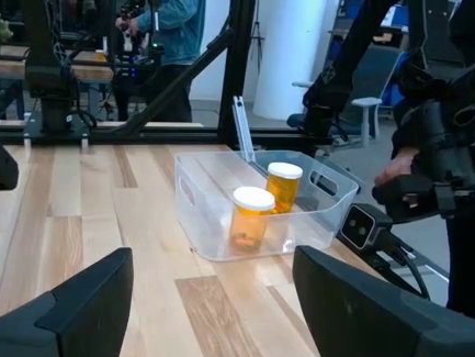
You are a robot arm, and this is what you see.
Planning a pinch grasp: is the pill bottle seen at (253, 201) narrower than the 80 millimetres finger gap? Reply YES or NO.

YES.

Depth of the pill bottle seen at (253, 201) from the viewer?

38.5 centimetres.

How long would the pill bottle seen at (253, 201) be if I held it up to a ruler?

7.5 centimetres.

